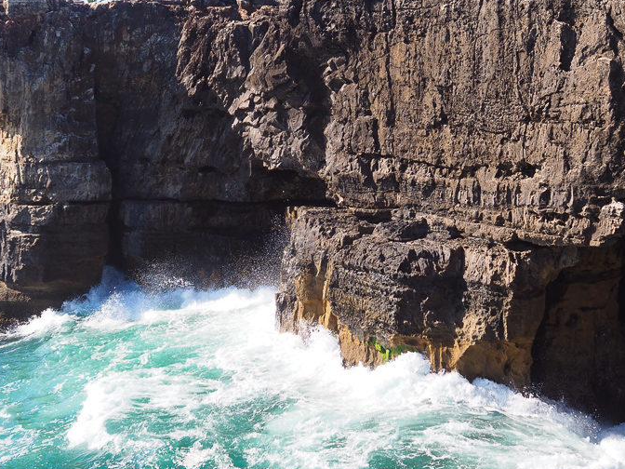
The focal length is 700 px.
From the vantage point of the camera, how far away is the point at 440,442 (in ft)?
42.7

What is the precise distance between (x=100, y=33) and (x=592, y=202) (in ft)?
53.0

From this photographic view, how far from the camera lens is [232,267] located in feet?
74.8

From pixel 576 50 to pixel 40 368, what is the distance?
1497 cm

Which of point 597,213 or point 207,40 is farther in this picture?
point 207,40

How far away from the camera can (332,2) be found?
54.5ft

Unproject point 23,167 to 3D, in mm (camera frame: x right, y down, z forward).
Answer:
(-8693, -2054, 21370)

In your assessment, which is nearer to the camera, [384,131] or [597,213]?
[597,213]

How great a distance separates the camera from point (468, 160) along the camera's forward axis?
14851 mm

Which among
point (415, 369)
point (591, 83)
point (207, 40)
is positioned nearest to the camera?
point (591, 83)

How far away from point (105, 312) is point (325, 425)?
10607mm

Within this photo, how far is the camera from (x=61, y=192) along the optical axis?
2133 cm

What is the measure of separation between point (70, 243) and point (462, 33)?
13.6 metres

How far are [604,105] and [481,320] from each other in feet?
15.7

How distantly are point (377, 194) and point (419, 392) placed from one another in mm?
4775

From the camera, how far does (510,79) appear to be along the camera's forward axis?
45.5 feet

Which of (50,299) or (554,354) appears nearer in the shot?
(554,354)

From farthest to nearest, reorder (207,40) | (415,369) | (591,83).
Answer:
1. (207,40)
2. (415,369)
3. (591,83)

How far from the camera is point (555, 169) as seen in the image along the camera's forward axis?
13.3 meters

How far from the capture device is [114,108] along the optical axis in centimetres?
2298

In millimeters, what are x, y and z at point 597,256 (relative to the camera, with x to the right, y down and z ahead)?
(5981, 457, 14422)

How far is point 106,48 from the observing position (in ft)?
72.8

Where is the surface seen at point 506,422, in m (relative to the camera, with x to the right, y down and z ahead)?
(3.75, 3.61, 13.52)
